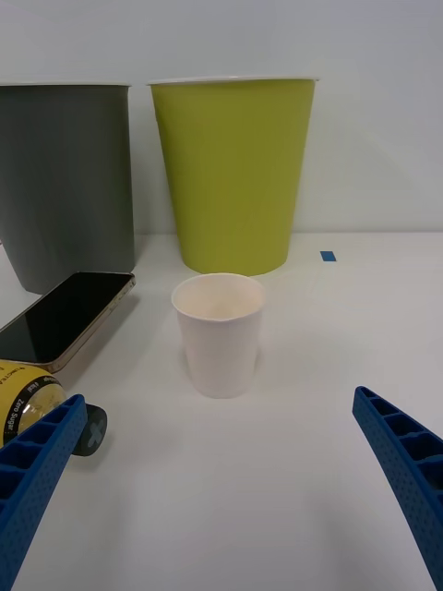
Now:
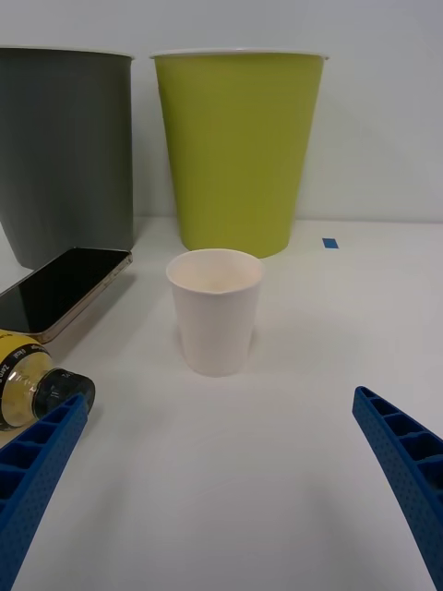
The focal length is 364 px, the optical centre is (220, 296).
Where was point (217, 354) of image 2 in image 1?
[223, 376]
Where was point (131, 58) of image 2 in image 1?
[128, 86]
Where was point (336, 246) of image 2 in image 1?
[334, 258]
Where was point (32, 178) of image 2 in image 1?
[36, 207]
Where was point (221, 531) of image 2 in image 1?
[236, 556]
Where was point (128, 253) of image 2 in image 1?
[131, 276]
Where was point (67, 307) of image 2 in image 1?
[75, 335]
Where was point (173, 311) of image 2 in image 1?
[178, 332]
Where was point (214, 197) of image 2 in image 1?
[213, 217]
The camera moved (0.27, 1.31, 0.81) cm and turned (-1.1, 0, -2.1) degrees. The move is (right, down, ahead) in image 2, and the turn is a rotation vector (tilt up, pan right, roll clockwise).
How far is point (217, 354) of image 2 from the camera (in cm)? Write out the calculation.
In image 1: (223, 376)
Lens distortion: small
With the camera's turn undone = (223, 376) rotated by (1.1, 0, 2.1) degrees = (220, 369)
Parallax in y = 369 - 354 = 15 px
Pixels from centre = 369 - 296 = 73 px
Depth = (focal length · move down - pixels from centre · move ahead) / parallax = (364 · 1.31 - 73 · 0.81) / 15 = (476.84 - 59.13) / 15 = 417.71 / 15 = 27.8 cm
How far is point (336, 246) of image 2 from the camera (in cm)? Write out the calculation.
In image 1: (334, 258)
Lens distortion: small
With the camera's turn undone = (334, 258) rotated by (1.1, 0, 2.1) degrees = (336, 255)
Parallax in y = 255 - 246 = 9 px, too small to triangulate
Depth by eye ≈ 51.7 cm
